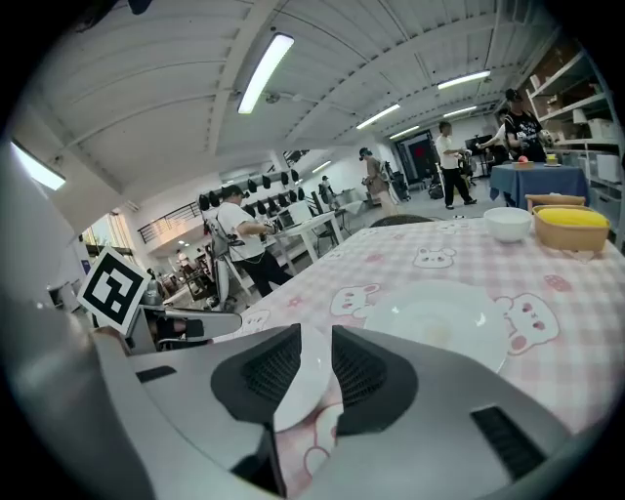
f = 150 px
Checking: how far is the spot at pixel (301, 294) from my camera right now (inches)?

12.5 in.

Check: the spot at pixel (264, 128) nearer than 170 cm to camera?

Nope.

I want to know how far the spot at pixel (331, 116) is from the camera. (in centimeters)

299.3 cm.

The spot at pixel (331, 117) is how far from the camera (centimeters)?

304.0 cm.

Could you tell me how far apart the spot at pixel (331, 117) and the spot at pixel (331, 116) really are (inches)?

2.0 in.

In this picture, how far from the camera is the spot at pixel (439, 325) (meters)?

0.124 m.

